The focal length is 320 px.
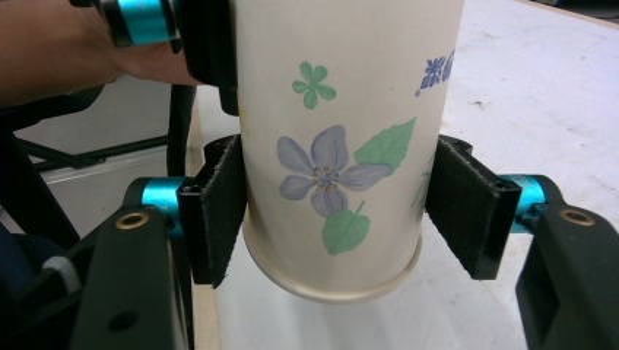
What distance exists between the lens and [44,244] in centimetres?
30.1

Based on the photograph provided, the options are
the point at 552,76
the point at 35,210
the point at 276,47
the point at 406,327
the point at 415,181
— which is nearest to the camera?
the point at 276,47

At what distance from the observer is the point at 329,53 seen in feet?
0.217

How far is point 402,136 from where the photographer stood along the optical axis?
7.8 cm

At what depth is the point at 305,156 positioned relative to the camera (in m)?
0.079

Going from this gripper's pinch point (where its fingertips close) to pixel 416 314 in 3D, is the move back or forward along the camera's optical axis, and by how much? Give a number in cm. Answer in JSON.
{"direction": "forward", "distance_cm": 5.0}

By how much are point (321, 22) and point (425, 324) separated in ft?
0.501

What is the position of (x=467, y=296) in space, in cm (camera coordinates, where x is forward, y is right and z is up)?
(16.6, 8.4, -6.5)

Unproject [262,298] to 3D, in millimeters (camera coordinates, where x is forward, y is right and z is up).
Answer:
(179, -27, -70)

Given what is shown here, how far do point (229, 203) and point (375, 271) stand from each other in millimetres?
48

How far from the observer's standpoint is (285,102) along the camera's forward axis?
0.074 meters

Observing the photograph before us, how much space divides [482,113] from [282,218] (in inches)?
10.39

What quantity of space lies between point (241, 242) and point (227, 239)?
127mm

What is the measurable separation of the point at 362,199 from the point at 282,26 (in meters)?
0.046

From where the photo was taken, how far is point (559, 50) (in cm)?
35.9

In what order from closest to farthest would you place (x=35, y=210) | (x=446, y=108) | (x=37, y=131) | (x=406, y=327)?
(x=406, y=327) < (x=446, y=108) < (x=35, y=210) < (x=37, y=131)

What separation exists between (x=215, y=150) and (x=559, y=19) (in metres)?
0.532

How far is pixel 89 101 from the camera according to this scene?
353 millimetres

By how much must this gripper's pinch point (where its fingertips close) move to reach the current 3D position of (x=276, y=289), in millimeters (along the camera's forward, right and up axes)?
(69, -28, -59)

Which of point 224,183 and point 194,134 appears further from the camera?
point 194,134

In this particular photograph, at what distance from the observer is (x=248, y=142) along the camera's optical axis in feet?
0.293

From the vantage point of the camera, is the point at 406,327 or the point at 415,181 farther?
the point at 406,327

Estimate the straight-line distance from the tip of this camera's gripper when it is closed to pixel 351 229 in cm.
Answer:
2.6

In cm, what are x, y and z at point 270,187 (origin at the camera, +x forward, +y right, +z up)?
(8.9, -1.1, -0.4)

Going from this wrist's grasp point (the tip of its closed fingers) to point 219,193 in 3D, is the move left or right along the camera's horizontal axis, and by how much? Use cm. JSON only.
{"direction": "left", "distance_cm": 3.2}

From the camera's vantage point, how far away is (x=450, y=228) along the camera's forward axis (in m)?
0.092
